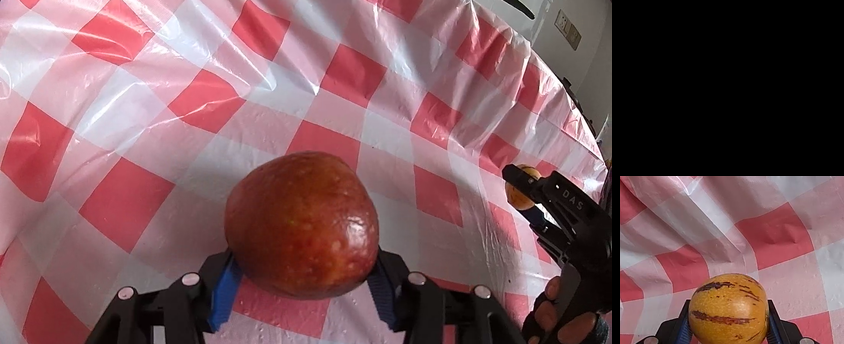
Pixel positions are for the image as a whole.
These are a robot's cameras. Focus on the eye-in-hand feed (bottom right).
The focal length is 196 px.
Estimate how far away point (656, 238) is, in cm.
19.2
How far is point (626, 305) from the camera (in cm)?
27.1
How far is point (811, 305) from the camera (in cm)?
13.2
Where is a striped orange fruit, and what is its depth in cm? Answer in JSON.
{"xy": [728, 313], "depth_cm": 8.7}
